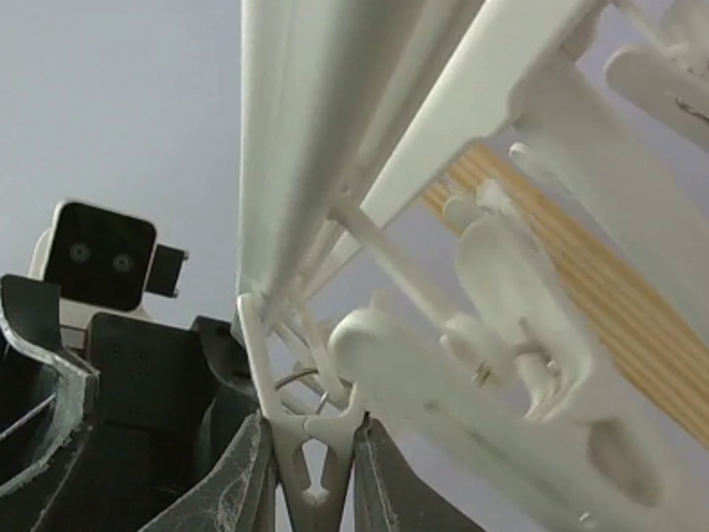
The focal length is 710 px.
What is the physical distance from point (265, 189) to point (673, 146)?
1.398ft

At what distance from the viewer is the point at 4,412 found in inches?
8.57

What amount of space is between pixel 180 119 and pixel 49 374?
0.397 meters

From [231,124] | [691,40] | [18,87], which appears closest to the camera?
[691,40]

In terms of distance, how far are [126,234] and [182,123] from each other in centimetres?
27.6

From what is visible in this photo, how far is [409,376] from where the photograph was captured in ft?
0.399

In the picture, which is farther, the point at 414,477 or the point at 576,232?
the point at 576,232

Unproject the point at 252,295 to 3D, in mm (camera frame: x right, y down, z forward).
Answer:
(-20, 6, 137)

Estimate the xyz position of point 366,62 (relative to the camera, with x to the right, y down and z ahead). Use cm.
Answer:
(0.1, -2.4, 8.6)

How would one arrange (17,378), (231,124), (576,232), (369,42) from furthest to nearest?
(231,124), (576,232), (17,378), (369,42)

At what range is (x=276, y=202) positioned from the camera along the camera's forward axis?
10.9 cm

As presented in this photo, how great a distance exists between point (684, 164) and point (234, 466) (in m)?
0.437

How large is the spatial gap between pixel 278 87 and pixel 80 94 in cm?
54.1

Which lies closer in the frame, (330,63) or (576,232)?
(330,63)

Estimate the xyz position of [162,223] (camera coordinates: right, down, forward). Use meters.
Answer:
(-0.154, -0.034, 0.566)

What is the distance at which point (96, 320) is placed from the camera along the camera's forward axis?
267mm

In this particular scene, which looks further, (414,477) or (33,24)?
(33,24)

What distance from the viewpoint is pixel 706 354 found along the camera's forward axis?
0.374m

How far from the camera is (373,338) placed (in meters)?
0.121

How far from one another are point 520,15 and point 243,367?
172 mm

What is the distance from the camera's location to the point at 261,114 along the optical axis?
9.8 centimetres

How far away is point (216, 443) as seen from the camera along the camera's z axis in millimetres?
226

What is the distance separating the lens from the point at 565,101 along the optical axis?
5.58 inches
